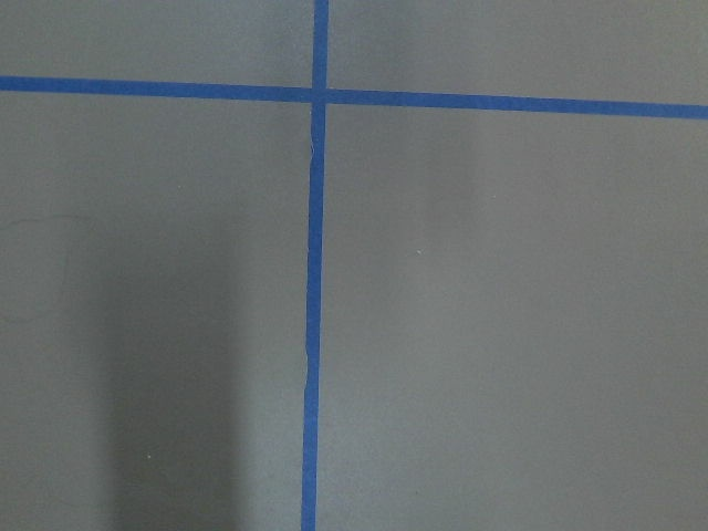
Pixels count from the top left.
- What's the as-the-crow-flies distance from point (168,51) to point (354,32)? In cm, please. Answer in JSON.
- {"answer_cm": 13.0}
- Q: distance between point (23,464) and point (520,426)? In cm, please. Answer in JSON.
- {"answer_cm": 34.8}
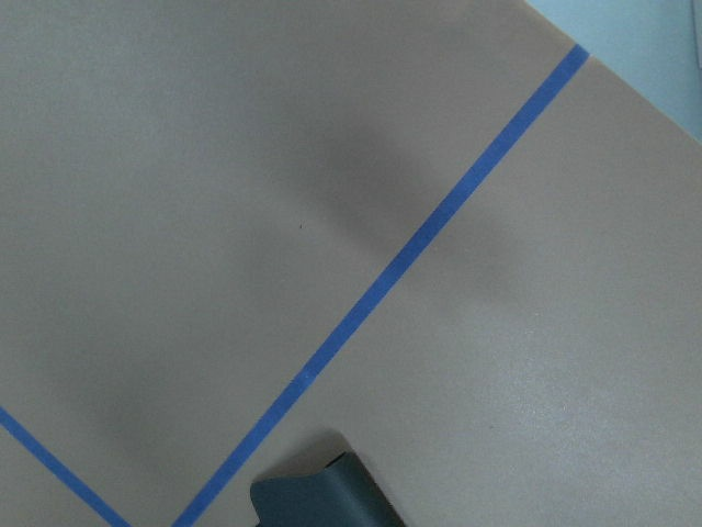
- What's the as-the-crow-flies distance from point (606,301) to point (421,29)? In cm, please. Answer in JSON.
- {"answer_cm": 18.8}
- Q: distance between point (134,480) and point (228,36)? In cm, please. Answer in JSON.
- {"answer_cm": 28.9}
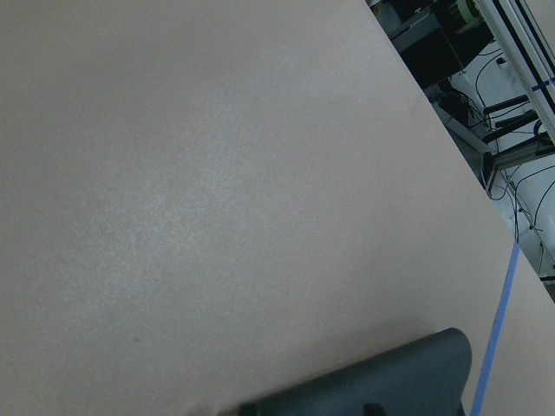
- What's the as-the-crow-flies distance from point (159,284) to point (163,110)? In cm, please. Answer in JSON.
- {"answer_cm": 8.2}
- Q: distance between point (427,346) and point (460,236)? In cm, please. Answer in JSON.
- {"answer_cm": 11.7}
